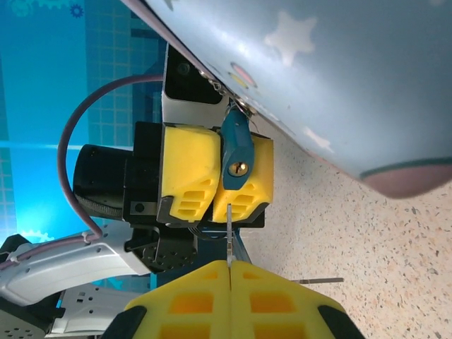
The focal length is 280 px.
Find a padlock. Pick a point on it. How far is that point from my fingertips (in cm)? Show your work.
Where the fingertips would meet: pixel (231, 275), depth ≈ 9.3 cm
Padlock: pixel (236, 151), depth ≈ 10.6 cm
Ahead = object depth − fingertip depth = 10.6 − 9.3 = 1.3 cm
Right of the fingertips ≈ 0.2 cm
Down from the fingertips ≈ -4.3 cm
Distance = √(ahead² + right² + down²) = √(1.3² + 0.2² + (-4.3)²) = 4.5 cm
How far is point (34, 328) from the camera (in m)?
0.368
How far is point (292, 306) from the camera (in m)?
0.066
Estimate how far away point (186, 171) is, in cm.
12.3
